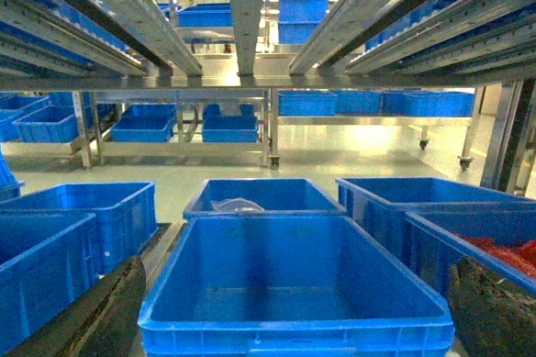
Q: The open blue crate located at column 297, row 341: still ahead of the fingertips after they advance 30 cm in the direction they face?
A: No
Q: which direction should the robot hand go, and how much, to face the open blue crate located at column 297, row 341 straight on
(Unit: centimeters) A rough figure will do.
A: right: 3 and down: 22
